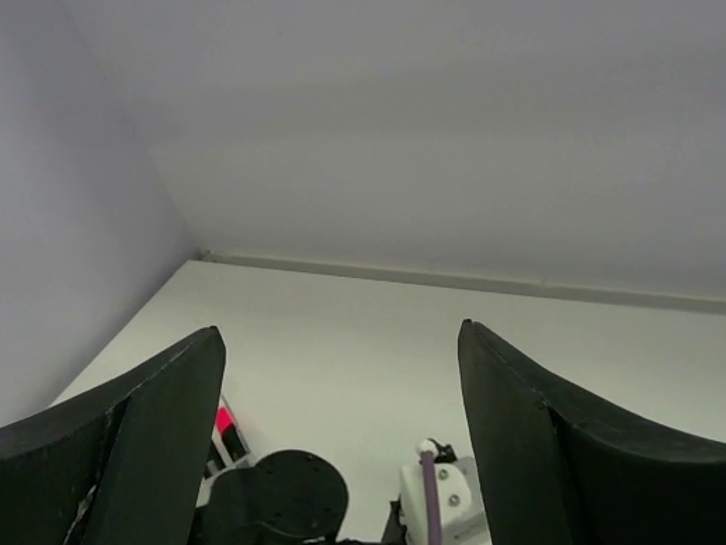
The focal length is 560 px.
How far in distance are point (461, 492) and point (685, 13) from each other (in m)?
0.444

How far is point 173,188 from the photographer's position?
93.5 centimetres

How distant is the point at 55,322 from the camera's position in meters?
0.796

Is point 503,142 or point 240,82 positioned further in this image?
point 240,82

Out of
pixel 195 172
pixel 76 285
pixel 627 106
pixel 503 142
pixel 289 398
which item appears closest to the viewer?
pixel 627 106

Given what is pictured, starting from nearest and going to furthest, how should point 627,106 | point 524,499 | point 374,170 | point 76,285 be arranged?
point 524,499, point 627,106, point 374,170, point 76,285

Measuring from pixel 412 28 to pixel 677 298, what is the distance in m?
0.437

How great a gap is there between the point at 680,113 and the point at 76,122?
0.767 m

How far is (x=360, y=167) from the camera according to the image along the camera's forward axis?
736 millimetres

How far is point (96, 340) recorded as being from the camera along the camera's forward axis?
0.857m

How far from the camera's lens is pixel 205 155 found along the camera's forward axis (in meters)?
0.845

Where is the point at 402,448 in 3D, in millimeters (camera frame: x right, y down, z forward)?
(42, 186, 590)

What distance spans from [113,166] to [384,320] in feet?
1.591

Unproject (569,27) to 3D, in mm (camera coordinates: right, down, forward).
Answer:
(195, -232, 520)

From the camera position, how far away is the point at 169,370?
0.357 feet

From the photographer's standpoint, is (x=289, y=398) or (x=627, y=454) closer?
(x=627, y=454)

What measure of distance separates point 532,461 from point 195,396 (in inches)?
2.89

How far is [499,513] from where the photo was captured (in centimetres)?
10.8

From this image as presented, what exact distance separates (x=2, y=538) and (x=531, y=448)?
7.1cm

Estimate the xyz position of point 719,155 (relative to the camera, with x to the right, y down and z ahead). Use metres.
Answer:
(0.348, -0.114, 0.537)

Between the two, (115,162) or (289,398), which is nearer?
(289,398)

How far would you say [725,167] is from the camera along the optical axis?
1.782 ft

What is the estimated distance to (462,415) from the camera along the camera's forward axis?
0.604 metres
